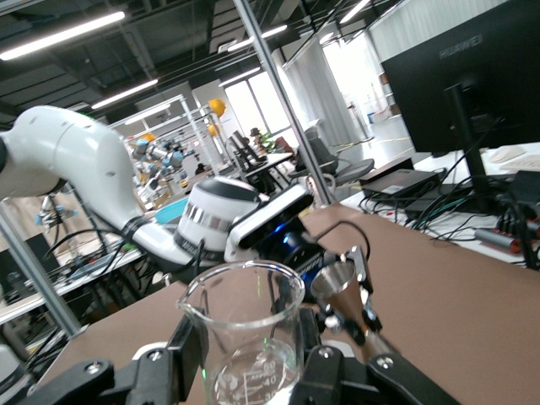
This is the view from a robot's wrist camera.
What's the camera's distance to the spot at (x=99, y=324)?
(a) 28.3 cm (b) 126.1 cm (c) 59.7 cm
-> (b)
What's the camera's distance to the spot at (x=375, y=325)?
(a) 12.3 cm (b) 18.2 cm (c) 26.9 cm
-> (c)
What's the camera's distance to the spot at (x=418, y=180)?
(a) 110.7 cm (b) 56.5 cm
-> (a)
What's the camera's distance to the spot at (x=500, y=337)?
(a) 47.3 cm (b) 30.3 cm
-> (a)
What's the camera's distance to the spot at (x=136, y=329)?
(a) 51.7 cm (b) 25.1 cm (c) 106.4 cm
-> (c)
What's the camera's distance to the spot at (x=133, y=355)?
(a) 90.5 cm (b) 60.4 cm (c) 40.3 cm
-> (a)
